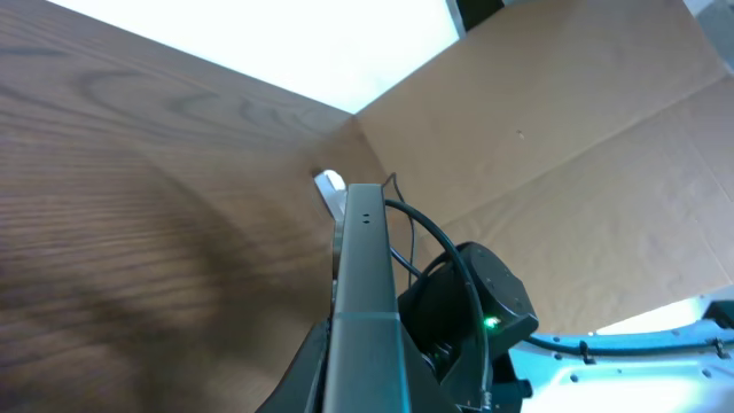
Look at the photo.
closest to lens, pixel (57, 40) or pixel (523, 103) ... Pixel (57, 40)
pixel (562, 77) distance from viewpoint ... 90.6 centimeters
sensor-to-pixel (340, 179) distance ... 70.8 centimeters
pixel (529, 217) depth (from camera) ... 95.3 centimeters
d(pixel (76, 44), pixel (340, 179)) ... 42.7 centimeters
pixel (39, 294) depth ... 24.8 centimeters
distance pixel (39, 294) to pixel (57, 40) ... 26.2 centimeters
